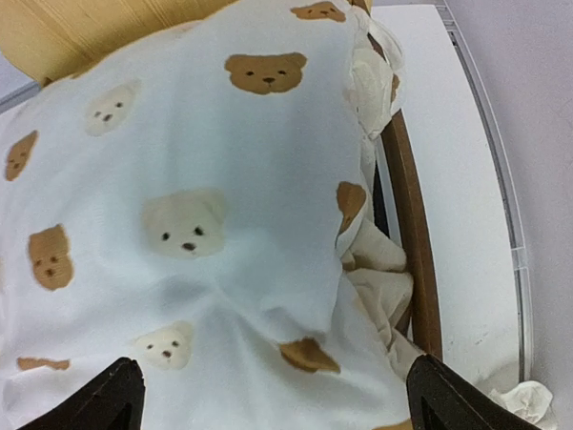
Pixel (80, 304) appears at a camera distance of 14 cm.
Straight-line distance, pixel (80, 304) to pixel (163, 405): 7 cm.
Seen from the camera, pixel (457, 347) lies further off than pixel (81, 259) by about 15 cm.
